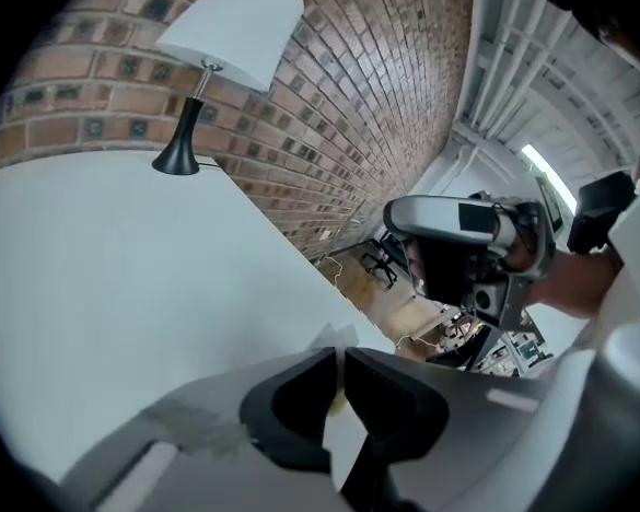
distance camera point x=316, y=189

Depth: 33.4 in.

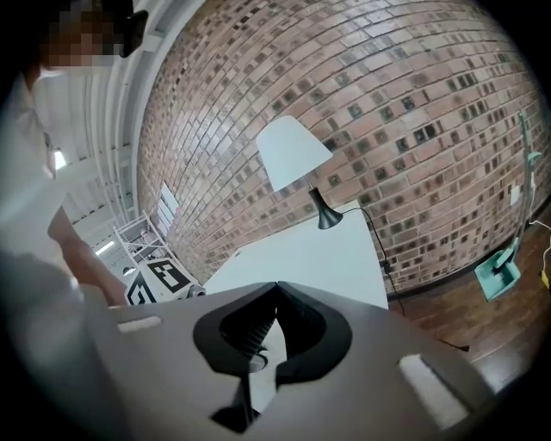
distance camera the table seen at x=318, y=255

Depth: 12.9 in.

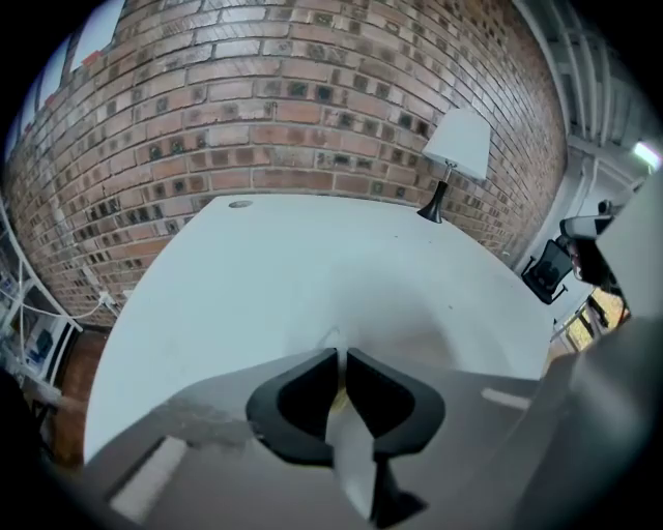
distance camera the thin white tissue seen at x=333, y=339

Depth: 5.3 in.

